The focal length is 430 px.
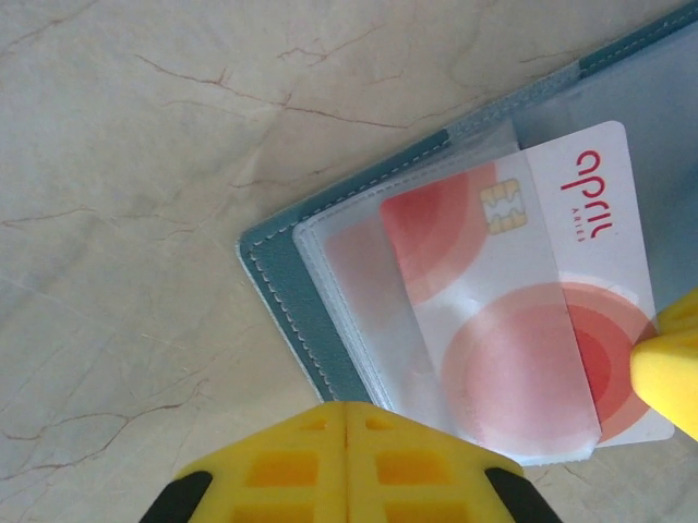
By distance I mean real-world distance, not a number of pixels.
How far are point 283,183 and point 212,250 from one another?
0.023 m

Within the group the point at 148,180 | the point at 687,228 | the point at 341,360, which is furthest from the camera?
the point at 687,228

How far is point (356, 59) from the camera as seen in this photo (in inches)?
3.90

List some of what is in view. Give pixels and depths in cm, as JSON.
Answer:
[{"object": "teal card holder", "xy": [286, 300], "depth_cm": 10.6}, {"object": "white-and-red credit card", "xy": [545, 262], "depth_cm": 10.4}]

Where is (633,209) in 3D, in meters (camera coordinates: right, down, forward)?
(0.068, -0.012, 0.099)

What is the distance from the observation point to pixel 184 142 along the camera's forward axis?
9.2 centimetres

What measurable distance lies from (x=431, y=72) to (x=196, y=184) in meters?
0.063

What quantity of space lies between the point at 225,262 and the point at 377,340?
0.044 metres

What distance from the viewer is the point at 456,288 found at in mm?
110

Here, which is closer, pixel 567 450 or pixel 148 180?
pixel 148 180

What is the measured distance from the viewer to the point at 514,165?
9.9 cm

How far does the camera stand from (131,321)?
0.097m

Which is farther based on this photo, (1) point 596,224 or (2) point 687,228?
(2) point 687,228

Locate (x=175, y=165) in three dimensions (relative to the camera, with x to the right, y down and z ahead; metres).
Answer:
(-0.036, -0.021, 0.093)

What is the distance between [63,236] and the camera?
0.292 feet

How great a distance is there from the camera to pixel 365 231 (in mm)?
105

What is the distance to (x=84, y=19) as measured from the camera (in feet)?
0.269

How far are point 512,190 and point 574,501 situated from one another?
12.8cm
